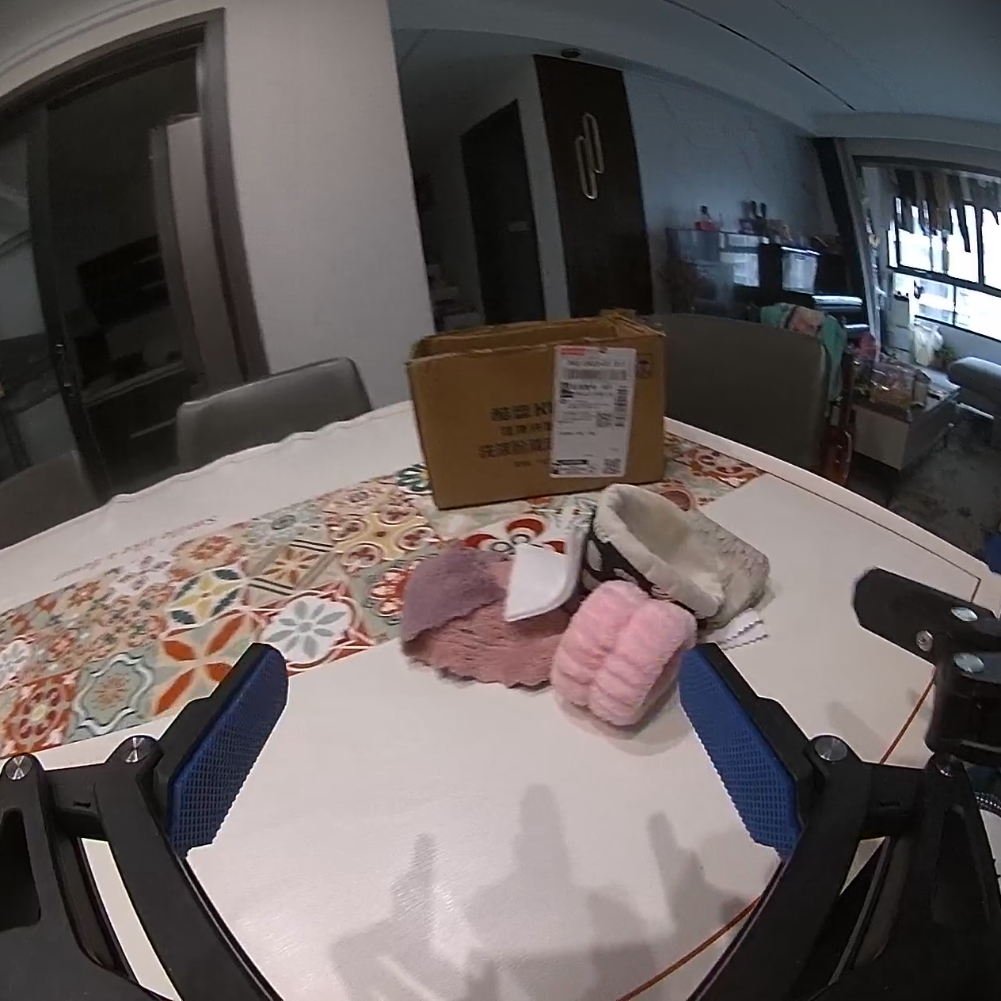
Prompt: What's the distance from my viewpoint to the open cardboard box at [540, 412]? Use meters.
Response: 0.432 m

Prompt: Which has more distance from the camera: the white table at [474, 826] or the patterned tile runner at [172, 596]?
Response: The patterned tile runner

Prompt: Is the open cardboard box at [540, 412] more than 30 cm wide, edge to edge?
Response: Nope

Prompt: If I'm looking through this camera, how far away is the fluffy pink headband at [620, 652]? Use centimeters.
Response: 21.7 cm

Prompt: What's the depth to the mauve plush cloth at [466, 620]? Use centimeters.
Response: 29.2 cm

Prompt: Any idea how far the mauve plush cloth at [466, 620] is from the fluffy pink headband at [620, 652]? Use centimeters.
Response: 10.7 cm

